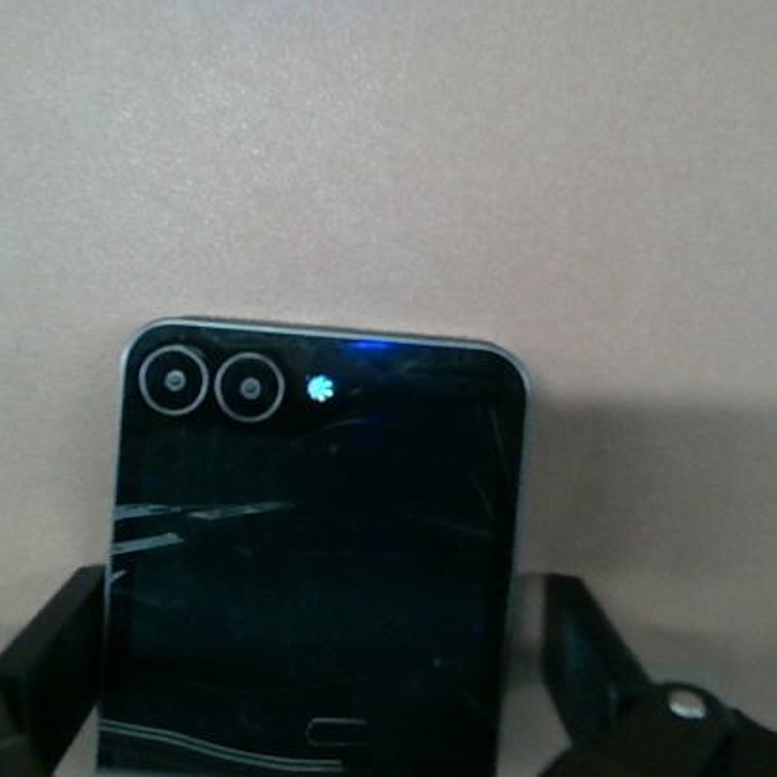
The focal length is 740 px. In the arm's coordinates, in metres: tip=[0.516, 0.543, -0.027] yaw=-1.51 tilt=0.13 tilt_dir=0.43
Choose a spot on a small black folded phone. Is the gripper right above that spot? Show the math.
Small black folded phone: at (314, 531)
Where the gripper would land: (337, 590)
Error right in the image ≈ -0.001 m
Error up in the image ≈ 0.022 m
Image right, in the arm's axes = (cos(yaw), sin(yaw)) = (cos(-1.51), sin(-1.51)) = (0.061, -0.998)
Image up, in the arm's axes = (-sin(yaw), cos(yaw)) = (0.998, 0.061)
Move = error right · image right + error up · image up = -0.001 · (0.061, -0.998) + 0.022 · (0.998, 0.061) = (0.022, 0.002) m
New position = tip + move = (0.516, 0.543) + (0.022, 0.002) = (0.538, 0.545) m
Distance to move = √(0.022² + 0.002²) = 0.022 m
Lined up (within 0.02 m)? 0.022 ≥ 0.02, so no
